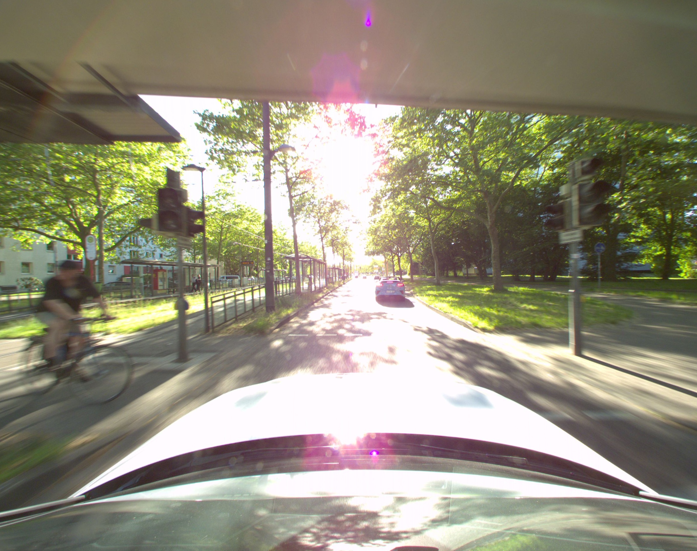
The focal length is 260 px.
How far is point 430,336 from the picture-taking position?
659 centimetres

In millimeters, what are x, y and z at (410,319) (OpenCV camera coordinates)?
(1940, 1518, 8868)

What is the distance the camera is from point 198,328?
7.51m

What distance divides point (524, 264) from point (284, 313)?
24.9 metres

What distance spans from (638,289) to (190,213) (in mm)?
19834

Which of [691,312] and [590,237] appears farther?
[590,237]

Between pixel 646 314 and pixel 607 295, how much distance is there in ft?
19.8

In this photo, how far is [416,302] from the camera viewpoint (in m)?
14.4

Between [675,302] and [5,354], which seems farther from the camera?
[675,302]

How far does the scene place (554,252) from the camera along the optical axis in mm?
23901

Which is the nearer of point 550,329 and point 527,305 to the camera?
point 550,329

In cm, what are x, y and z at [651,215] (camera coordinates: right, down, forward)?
(2497, -480, 2187)

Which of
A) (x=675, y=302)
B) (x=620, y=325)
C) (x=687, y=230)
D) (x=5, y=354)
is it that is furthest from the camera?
(x=687, y=230)

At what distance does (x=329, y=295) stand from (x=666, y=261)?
2908 cm

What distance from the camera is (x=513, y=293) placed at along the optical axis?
1478 cm

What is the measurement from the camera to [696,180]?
14558mm

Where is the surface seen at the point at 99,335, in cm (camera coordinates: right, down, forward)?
(-343, 83, 353)

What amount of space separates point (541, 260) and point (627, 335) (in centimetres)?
2191

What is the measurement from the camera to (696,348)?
15.8 feet

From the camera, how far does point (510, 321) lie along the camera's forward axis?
7449 millimetres

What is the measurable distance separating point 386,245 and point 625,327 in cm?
3822

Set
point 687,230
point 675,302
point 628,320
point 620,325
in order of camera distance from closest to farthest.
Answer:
point 620,325, point 628,320, point 675,302, point 687,230

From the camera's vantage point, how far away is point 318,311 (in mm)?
11017
